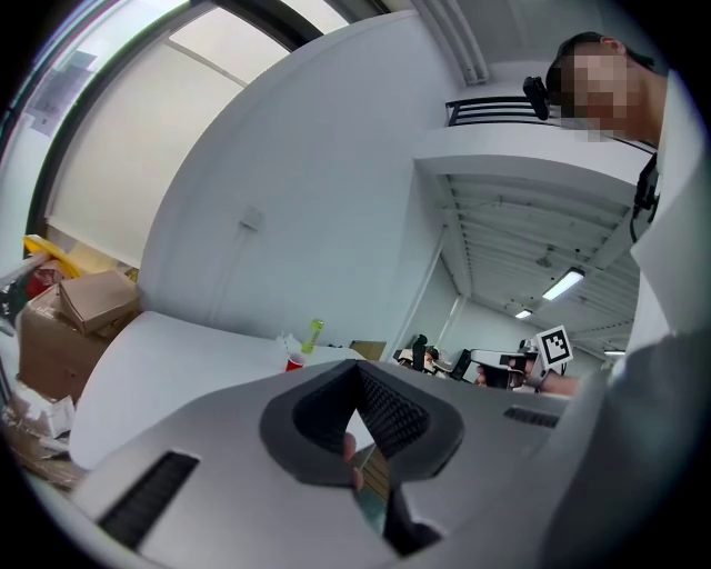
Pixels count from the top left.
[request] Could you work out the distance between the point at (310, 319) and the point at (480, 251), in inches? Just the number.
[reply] 133.9
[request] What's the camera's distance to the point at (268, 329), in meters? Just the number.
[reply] 0.838
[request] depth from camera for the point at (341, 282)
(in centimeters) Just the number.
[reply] 112.7
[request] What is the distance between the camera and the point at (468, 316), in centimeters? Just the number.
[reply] 562.6
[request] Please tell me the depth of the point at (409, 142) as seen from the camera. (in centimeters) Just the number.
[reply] 116.3
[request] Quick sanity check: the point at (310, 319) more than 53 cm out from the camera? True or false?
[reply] True.
